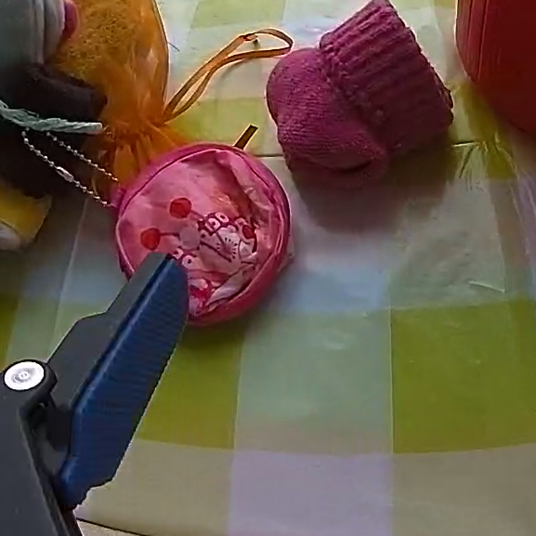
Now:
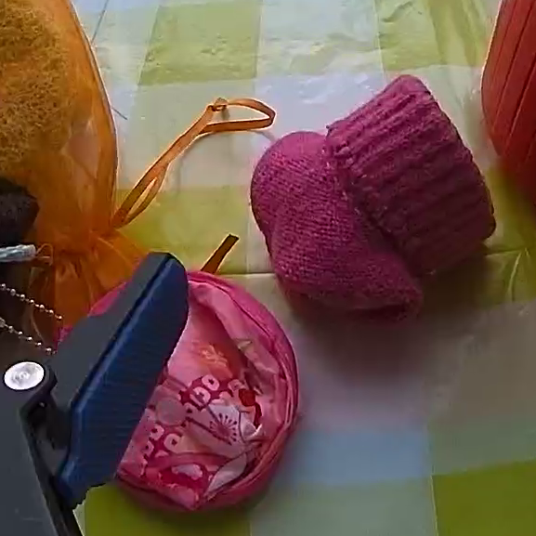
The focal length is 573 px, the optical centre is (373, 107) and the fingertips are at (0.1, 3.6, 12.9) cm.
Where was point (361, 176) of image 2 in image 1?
[339, 64]
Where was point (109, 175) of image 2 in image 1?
[161, 83]
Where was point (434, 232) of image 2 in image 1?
[394, 107]
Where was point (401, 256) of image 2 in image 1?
[368, 125]
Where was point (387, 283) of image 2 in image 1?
[355, 143]
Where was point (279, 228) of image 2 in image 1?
[282, 109]
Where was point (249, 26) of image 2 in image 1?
out of view
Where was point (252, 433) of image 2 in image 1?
[248, 256]
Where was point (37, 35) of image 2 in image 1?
out of view
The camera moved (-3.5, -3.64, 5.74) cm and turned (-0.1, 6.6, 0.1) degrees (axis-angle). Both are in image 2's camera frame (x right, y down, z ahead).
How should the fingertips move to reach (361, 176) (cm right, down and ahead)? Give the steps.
Same point in image 1: (339, 64)
Lens distortion: small
Corrected for the turn = (339, 64) rotated by (0.1, -6.6, -0.1) degrees = (272, 63)
Parallax in y = 63 - 176 = -113 px
Pixels from centre = 63 - 107 = -44 px
Depth = (focal length * move down - pixels from centre * move ahead) / parallax = (573 * (-3.64) - (-44) * 5.74) / (-113) = (-2085.72 - (-252.56)) / (-113) = -1833.16 / (-113) = 16.2 cm
Right of the camera = (x - centre x) * depth / focal length = (361 - 373) * 16.2 / 573 = -0.3 cm
Down from the camera = (y - centre y) * depth / focal length = (176 - 107) * 16.2 / 573 = 2.0 cm
Offset = (right, down, depth) - fingertips = (-0.3, 2.0, 16.2) - (0.1, 3.6, 12.9) = (-0.4, -1.6, 3.3) cm
If I closed now, would that point be between the fingertips? no
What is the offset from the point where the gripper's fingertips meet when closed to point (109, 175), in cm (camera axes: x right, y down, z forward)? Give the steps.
Same point in image 1: (161, 83)
Lens distortion: too large to triangulate
Estimated depth: about 18.1 cm
Right of the camera: about -9.1 cm
Down from the camera: about 2.3 cm
Offset = (right, down, depth) - fingertips = (-9.1, 2.3, 18.1) - (0.1, 3.6, 12.9) = (-9.2, -1.3, 5.2) cm
If I closed now, would that point be between the fingertips? no
